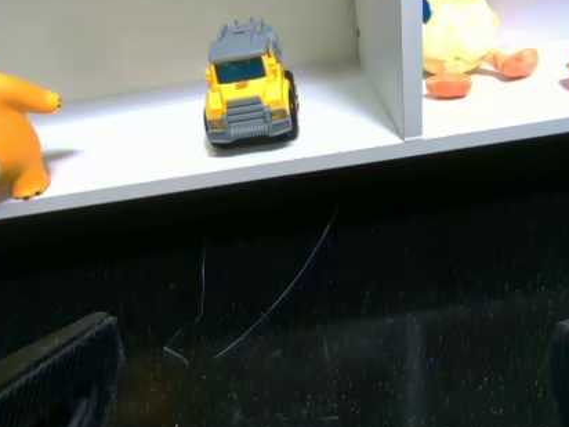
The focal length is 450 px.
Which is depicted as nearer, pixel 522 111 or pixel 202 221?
pixel 522 111

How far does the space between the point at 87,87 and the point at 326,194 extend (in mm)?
272

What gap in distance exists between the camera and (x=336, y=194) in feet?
1.421

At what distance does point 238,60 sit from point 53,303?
242 millimetres

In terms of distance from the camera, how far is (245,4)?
0.430 meters

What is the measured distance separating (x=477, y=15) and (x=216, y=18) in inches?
9.44

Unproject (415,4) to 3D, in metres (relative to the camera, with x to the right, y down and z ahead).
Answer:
(0.075, -0.120, 0.252)

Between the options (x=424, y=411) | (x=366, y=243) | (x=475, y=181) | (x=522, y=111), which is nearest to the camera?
(x=424, y=411)

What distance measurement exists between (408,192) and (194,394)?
0.845ft

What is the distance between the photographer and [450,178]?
425mm

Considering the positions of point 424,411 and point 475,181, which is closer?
point 424,411

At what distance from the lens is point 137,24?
1.436 ft

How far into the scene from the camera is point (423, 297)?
304 mm

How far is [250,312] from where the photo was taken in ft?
1.049

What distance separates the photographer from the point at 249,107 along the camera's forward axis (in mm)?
290

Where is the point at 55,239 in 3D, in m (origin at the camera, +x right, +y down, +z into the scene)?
(-0.220, 0.025, 0.442)

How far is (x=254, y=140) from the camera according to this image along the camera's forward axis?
1.059ft
